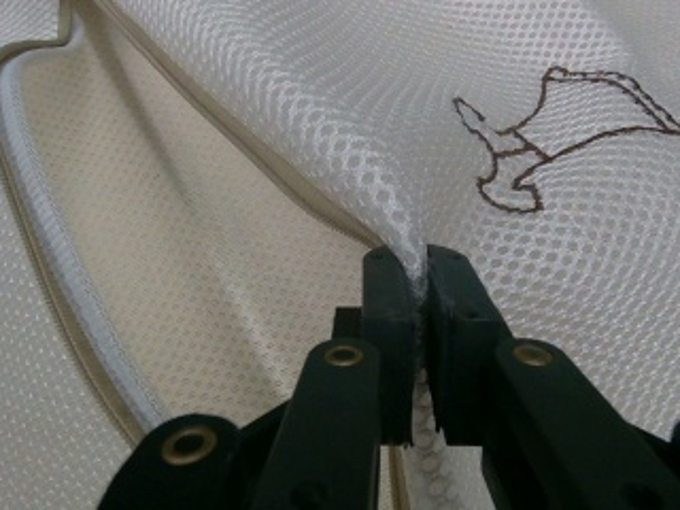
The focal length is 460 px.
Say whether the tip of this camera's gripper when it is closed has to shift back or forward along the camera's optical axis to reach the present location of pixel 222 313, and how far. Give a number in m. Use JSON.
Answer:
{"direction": "forward", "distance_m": 0.047}

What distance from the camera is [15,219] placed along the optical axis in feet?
0.531

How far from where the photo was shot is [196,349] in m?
0.150

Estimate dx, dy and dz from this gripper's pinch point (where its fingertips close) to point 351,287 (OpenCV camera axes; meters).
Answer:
(-0.012, 0.005, 0.046)

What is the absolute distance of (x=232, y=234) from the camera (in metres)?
0.168

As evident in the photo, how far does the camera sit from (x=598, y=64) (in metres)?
0.197

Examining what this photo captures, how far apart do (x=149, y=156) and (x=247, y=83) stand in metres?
0.070

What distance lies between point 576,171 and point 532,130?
0.025m

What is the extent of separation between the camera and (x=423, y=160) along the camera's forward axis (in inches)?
6.79

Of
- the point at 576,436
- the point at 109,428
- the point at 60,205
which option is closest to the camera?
the point at 576,436

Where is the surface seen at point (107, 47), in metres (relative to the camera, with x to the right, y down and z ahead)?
(-0.097, -0.086, 0.198)

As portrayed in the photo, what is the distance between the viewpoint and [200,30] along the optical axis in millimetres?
144

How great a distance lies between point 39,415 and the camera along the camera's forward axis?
13.3 cm

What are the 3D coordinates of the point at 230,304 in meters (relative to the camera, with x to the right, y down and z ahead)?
(-0.037, 0.017, 0.159)

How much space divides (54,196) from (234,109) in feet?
0.269

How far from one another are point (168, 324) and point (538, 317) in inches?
4.79

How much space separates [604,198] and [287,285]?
120mm

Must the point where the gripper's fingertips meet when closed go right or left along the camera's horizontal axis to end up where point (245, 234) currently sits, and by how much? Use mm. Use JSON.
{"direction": "left", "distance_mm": 50}

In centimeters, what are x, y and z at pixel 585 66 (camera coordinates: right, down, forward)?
(11.0, -8.4, 19.8)

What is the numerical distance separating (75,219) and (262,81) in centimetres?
9.3

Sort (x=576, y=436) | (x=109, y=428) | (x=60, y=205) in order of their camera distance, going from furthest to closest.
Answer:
(x=60, y=205) > (x=109, y=428) > (x=576, y=436)

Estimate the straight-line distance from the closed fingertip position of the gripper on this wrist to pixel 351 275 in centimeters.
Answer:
4.9

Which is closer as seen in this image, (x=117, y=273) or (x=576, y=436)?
(x=576, y=436)

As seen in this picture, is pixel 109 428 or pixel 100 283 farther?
pixel 100 283

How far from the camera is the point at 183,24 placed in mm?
150

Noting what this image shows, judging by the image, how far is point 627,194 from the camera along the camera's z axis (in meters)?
0.166
